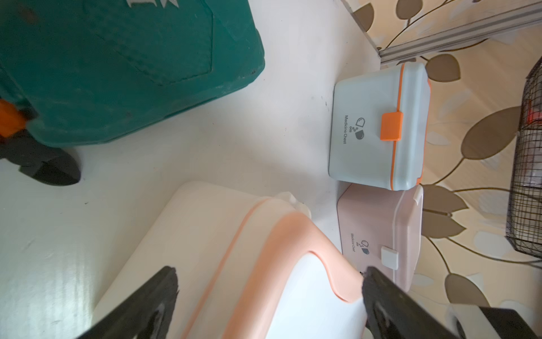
> Could you estimate how far the spot at pixel column 417, row 60 is from the camera? No need to be exact.
The spot at pixel column 417, row 60 sits about 60 cm away.
> What's the camera depth reading for the spot at pixel column 223, row 157? No need to be exact.
About 24 cm.
> The spot at pixel column 440, row 86 is how far from the camera? No need to be exact.
Maybe 56 cm.
> Please report the distance between the lens and the spot at pixel column 143, row 167. No need to be exact.
Approximately 18 cm.
> How far off is the spot at pixel column 211, row 33 from whoever took this picture? No need to be exact.
Maybe 16 cm.
> Any idea how far the spot at pixel column 223, row 157 is from the spot at pixel column 211, row 33? No need to be exact.
It's about 12 cm.
> I need to know which is nearer the camera, the spot at pixel column 420, row 112 or the spot at pixel column 246, row 11.
The spot at pixel column 246, row 11 is nearer.
